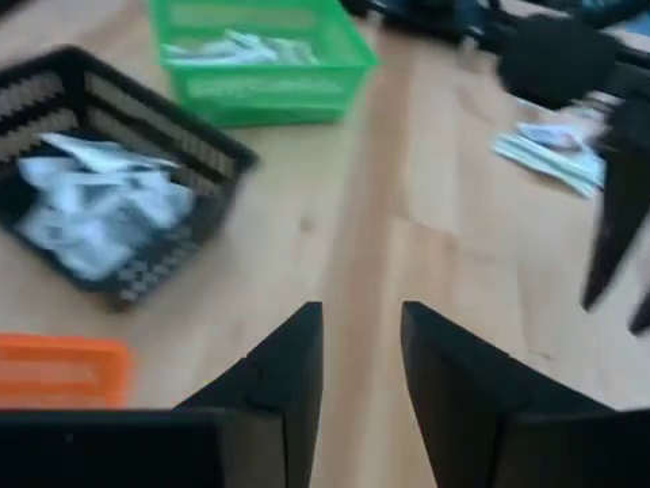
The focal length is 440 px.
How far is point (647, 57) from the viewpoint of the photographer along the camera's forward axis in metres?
0.515

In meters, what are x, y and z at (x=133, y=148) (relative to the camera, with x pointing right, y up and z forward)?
(-0.127, 0.063, 0.291)

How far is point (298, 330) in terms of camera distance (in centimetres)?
8.7

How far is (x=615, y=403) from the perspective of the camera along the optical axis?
0.245 meters

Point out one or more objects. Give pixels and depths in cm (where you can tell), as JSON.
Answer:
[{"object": "black bin", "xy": [80, 191], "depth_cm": 22.9}, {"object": "green bin", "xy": [262, 56]}, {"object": "orange bin", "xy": [4, 369], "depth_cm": 16.0}]

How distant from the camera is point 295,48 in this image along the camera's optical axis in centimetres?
38.9

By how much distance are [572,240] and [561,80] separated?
0.197 meters

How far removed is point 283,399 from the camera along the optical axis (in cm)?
6.1

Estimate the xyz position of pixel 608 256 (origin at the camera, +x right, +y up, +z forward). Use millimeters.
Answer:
(131, -6, 200)

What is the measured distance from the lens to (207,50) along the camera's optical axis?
34.8cm

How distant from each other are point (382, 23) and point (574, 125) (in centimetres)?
23.6

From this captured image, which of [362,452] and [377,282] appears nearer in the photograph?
[362,452]

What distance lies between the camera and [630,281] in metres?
0.309

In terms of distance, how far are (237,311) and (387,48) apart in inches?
13.95

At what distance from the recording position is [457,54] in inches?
19.17

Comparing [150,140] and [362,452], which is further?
[150,140]

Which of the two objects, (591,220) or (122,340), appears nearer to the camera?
(122,340)

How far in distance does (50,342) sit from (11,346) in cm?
1.2
